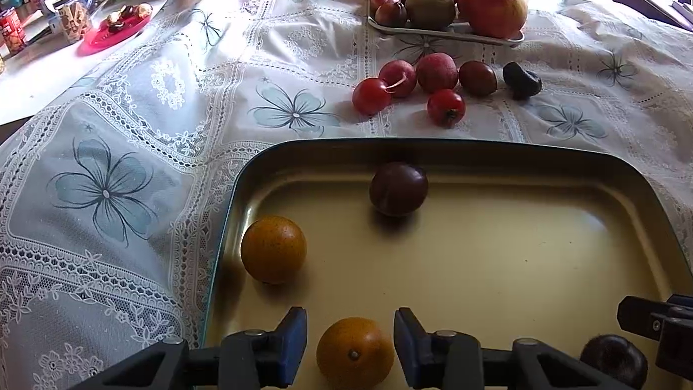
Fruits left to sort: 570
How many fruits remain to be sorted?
There are 570 fruits left to sort.

From this photo, how wide is the glossy dark purple plum at pixel 397,187 in inches?
1.4 inches

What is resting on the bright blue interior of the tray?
The interior of the tray is gold rather than bright blue, and round fruits are resting on it.

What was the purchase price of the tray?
The photo cannot show that.

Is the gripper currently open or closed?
The gripper is open, with its two fingers spread apart.

